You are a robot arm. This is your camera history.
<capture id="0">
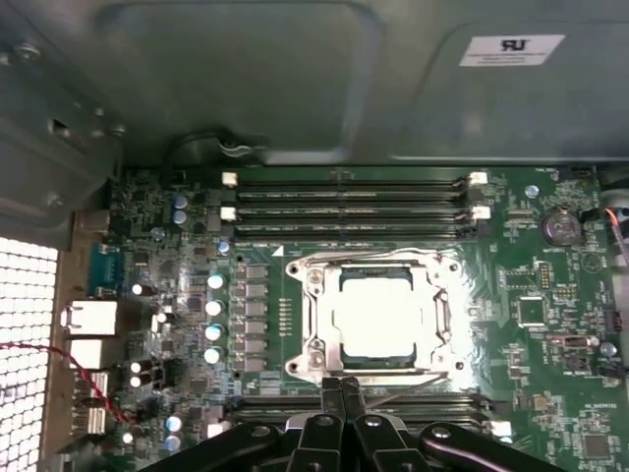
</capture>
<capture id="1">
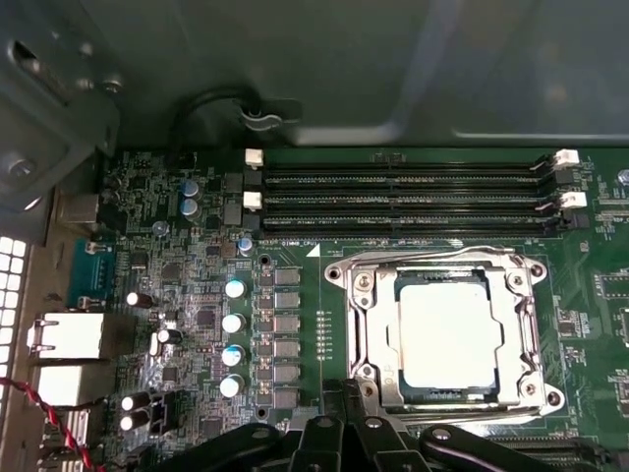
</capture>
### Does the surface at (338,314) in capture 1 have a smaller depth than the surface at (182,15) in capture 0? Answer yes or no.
no

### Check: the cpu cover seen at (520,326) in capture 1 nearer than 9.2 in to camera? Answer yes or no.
yes

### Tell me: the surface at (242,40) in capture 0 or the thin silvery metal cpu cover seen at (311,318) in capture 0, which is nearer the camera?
surface at (242,40) in capture 0

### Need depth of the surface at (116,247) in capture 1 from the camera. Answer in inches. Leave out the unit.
7.2

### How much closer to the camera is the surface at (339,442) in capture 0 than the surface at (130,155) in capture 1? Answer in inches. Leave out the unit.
3.6

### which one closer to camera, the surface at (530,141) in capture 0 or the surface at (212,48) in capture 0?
surface at (212,48) in capture 0

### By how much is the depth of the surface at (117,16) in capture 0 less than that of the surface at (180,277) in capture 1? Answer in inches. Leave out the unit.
2.3

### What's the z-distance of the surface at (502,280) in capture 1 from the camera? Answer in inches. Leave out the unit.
6.8

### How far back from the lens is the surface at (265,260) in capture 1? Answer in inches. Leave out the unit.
7.1

